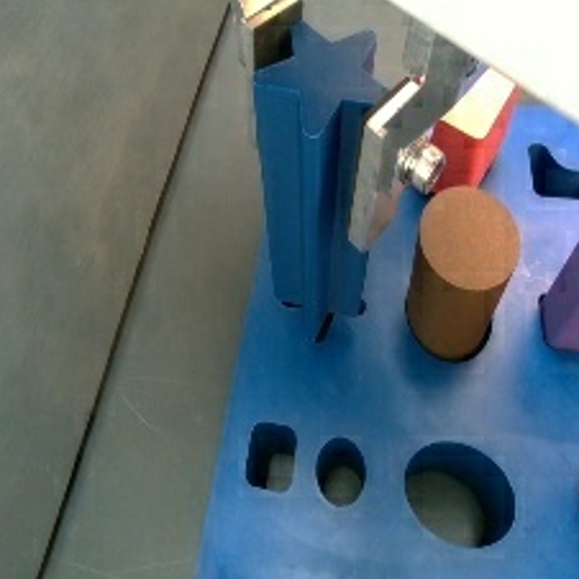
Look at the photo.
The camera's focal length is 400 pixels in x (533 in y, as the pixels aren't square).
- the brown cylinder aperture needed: 3.8 cm
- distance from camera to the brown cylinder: 16.5 cm
